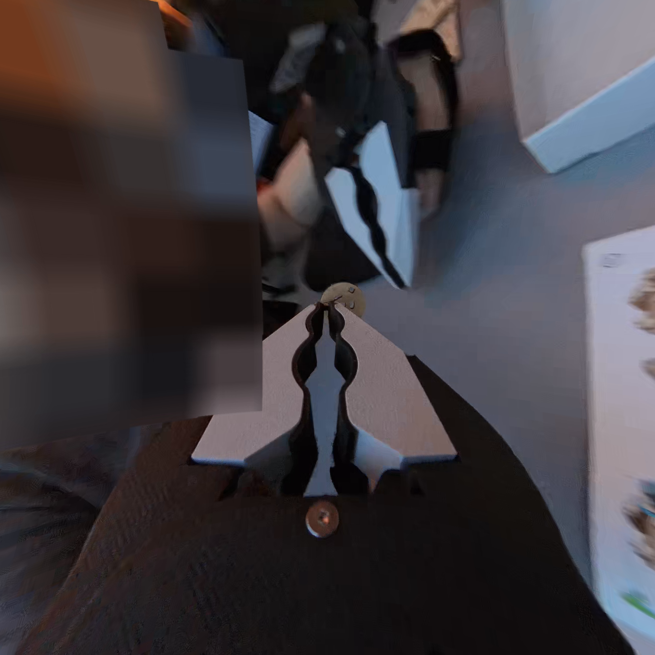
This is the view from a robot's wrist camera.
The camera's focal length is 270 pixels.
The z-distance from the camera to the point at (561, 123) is 12.9 centimetres.
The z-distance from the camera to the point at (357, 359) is 9.4 centimetres.
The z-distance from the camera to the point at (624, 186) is 12.9 centimetres.
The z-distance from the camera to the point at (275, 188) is 42.4 centimetres.
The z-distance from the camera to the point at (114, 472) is 30.3 centimetres.
